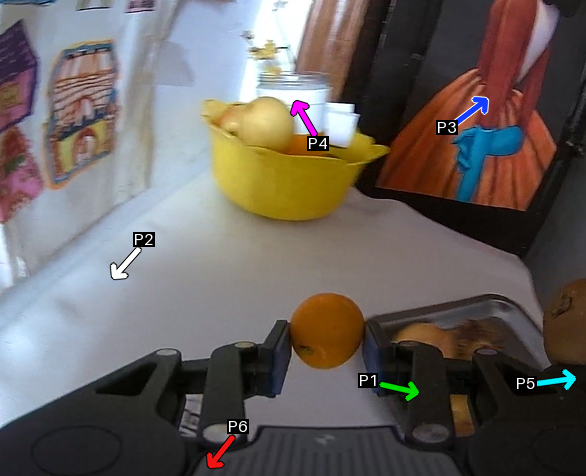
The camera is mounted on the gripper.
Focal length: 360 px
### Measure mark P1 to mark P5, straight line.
From mark P1 to mark P5 it is 0.116 m.

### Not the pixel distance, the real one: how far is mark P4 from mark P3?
Taking depth into account, mark P4 and mark P3 are 0.629 m apart.

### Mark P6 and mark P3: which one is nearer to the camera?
The nearer to the camera, of mark P6 and mark P3, is mark P6.

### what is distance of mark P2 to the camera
The distance from the camera to mark P2 is 0.275 m.

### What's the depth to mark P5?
The distance from the camera to mark P5 is 0.120 m.

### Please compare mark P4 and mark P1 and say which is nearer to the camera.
Between mark P4 and mark P1, the lens is nearest to mark P1.

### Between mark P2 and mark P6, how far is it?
Mark P2 lies at a distance from mark P6 of about 0.265 m.

